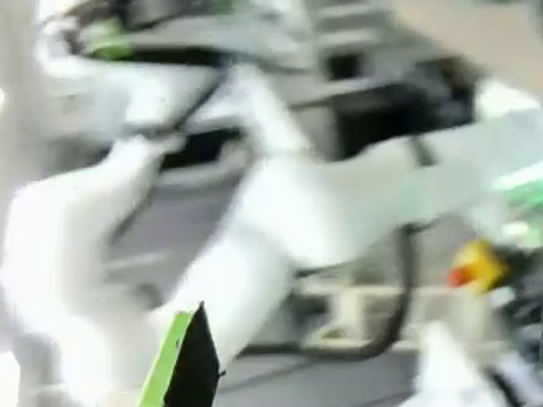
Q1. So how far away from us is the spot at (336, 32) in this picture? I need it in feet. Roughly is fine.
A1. About 7 feet

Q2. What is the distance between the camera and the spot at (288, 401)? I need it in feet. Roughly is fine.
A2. About 12 feet

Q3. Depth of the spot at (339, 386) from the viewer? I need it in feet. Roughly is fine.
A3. About 12 feet

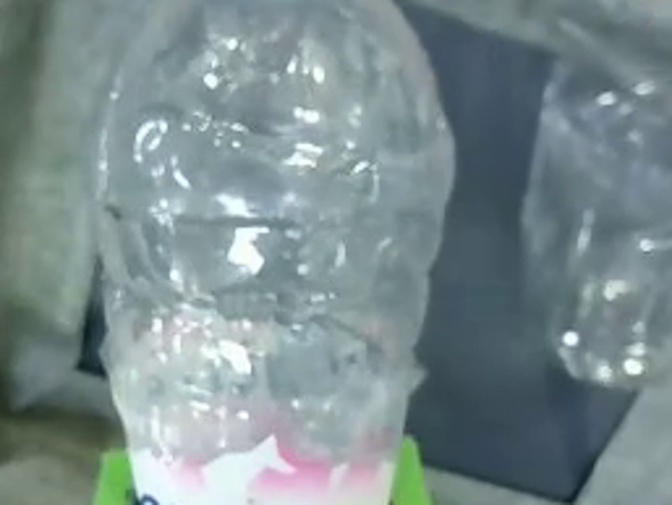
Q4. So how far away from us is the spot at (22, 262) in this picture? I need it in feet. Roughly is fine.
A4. About 1 foot

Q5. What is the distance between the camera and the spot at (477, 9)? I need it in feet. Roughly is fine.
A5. About 1 foot

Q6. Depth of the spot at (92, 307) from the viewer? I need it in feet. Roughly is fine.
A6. About 1 foot

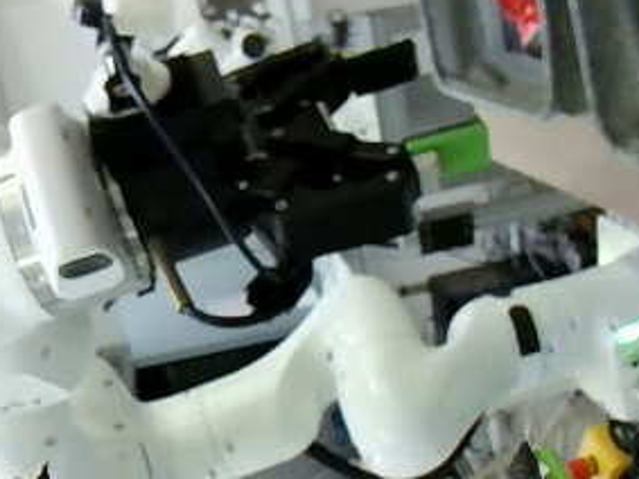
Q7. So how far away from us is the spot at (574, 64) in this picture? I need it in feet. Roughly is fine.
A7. About 2 feet

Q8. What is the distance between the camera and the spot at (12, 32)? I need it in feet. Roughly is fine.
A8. About 18 feet

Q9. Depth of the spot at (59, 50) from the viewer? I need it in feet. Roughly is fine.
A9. About 18 feet

